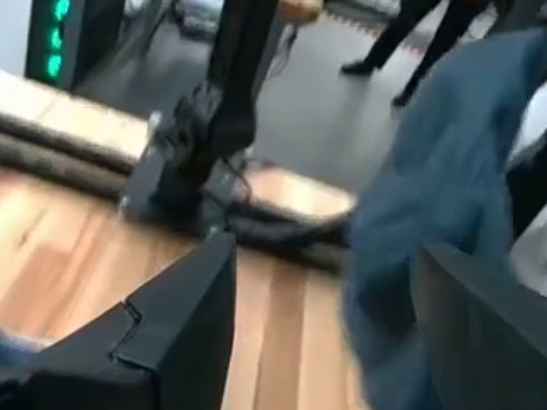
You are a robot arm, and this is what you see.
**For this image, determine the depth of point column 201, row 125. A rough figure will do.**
57 cm

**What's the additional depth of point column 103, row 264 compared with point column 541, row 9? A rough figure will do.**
36 cm

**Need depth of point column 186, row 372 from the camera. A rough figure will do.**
7 cm

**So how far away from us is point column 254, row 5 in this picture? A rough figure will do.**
50 cm

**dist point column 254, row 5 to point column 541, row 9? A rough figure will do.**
33 cm

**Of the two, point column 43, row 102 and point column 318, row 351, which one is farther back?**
point column 43, row 102

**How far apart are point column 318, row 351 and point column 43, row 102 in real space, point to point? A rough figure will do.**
49 cm

